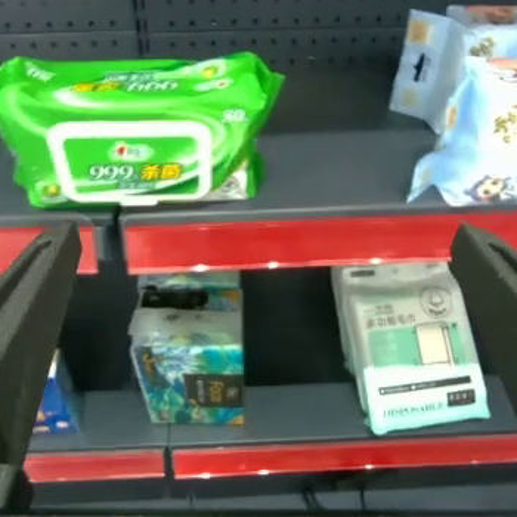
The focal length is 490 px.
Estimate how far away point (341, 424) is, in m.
0.68
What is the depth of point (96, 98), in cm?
33.7
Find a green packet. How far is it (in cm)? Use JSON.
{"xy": [126, 132], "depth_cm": 34.2}
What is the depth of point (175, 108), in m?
0.34
